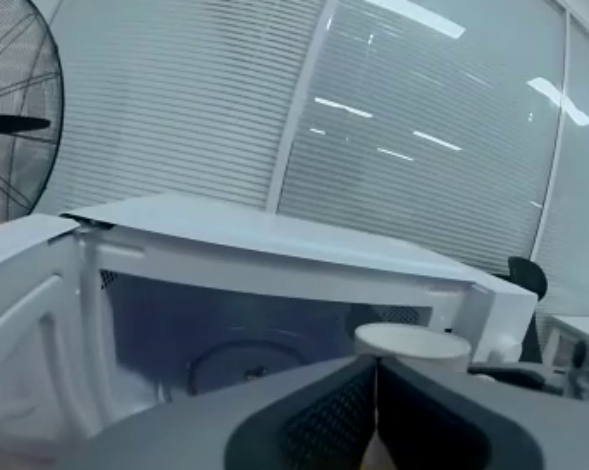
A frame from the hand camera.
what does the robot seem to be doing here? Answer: putting a cup in or taking it out of a microwave
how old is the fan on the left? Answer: can't tell from the photo
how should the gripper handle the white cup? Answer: grip it gently and keep it upright so nothing inside spills.
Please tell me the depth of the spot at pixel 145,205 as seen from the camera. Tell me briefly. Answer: Depth: 247 mm.
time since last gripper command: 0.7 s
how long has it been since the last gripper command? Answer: 0.7 s
